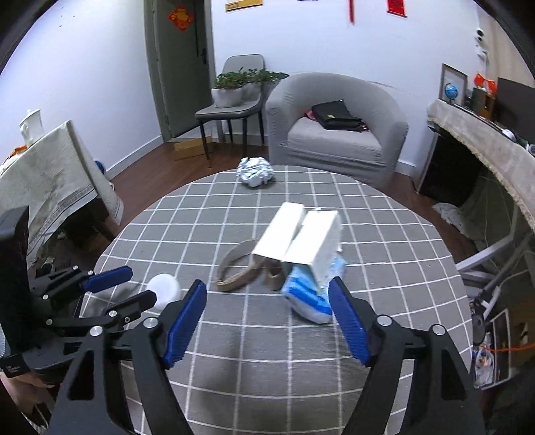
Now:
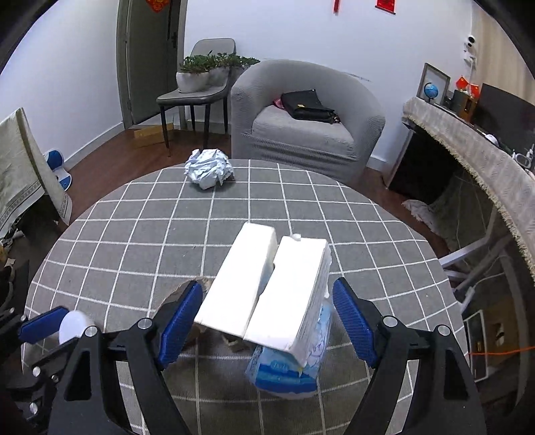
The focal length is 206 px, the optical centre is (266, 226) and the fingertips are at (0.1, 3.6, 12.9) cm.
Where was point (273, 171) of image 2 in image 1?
[305, 173]
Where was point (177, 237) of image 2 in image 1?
[234, 219]
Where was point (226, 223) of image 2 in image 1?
[271, 209]
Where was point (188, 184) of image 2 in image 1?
[239, 184]
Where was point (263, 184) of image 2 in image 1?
[298, 183]
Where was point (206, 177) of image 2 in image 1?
[254, 177]
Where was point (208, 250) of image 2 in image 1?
[257, 227]
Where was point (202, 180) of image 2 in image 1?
[251, 180]
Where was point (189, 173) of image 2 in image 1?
[240, 175]
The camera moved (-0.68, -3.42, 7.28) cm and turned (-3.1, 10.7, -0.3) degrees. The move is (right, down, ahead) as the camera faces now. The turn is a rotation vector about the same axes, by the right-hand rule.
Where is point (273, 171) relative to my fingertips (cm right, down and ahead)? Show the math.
In image 1: (305, 173)
Lens distortion: small
Corrected for the turn = (305, 173) rotated by (3.1, -10.7, 0.3) degrees = (267, 162)
Parallax in y = 162 − 171 = -9 px, too small to triangulate
Estimated depth ≈ 27.6 cm
Right of the camera ≈ 0.9 cm
Down from the camera ≈ -7.6 cm
Offset = (right, down, depth) − fingertips = (0.9, -7.6, 27.6) − (0.1, 3.6, 12.9) = (0.8, -11.2, 14.7) cm
Between the fingers? no
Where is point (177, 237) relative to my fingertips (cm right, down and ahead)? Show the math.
In image 1: (234, 219)
Lens distortion: small
Corrected for the turn = (234, 219) rotated by (3.1, -10.7, 0.3) degrees = (193, 207)
Parallax in y = 207 − 237 = -30 px
Pixels from centre = 207 − 226 = -19 px
Depth = (focal length × move down − pixels from centre × move ahead) ÷ parallax = (206 × (-3.42) − (-19) × 7.28) ÷ (-30) = (-704.52 − (-138.32)) ÷ (-30) = -566.2 ÷ (-30) = 18.9 cm
Right of the camera ≈ -8.8 cm
Down from the camera ≈ 1.1 cm
Offset = (right, down, depth) − fingertips = (-8.8, 1.1, 18.9) − (0.1, 3.6, 12.9) = (-8.9, -2.5, 6.0) cm
Between the fingers? no
